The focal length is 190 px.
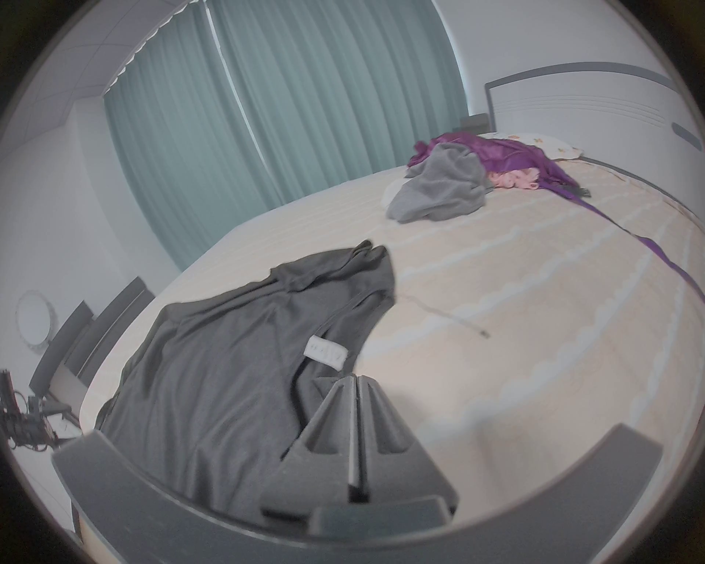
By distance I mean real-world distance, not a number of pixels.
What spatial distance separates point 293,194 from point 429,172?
1387mm

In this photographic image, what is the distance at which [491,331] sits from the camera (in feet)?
0.42

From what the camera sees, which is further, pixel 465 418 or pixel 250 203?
pixel 250 203

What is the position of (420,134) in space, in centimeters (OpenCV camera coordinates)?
(53.2, -114.9, 119.8)

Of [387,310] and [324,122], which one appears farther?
[324,122]

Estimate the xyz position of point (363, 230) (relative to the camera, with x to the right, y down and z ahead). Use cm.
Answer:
(2.2, -9.7, 35.2)

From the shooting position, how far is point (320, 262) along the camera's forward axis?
25.6 cm

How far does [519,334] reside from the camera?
0.379 feet

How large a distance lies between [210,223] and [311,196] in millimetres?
1228

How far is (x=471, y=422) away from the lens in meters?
0.09

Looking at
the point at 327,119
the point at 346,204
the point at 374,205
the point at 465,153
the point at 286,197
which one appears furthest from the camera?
the point at 286,197

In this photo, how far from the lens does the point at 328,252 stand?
0.887 feet

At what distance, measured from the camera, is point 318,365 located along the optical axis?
14.7 cm

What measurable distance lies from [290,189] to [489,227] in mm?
1513

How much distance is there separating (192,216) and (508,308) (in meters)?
2.28

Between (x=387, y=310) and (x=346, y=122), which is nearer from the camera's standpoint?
(x=387, y=310)

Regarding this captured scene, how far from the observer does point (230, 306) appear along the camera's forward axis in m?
0.28

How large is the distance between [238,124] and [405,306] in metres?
1.78

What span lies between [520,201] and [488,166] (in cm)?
12.5

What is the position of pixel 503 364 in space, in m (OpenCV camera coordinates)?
(0.107, 0.057, 0.105)

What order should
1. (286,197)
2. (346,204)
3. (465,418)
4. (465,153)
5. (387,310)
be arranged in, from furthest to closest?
(286,197) > (346,204) > (465,153) > (387,310) > (465,418)

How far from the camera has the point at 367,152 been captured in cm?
126.3

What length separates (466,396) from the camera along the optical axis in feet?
0.33
